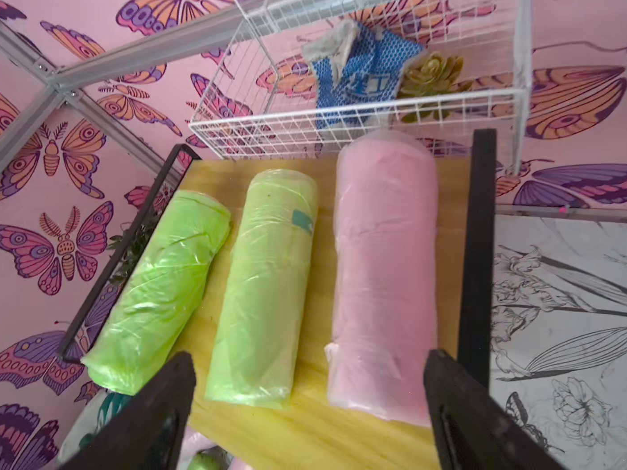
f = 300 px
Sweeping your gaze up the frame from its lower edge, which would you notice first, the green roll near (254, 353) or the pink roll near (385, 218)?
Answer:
The green roll
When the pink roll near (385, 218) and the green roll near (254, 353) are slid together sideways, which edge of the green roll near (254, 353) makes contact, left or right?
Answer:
Right
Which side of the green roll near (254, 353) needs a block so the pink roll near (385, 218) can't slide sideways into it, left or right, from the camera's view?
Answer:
Right
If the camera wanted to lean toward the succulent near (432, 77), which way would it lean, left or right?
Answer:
Right
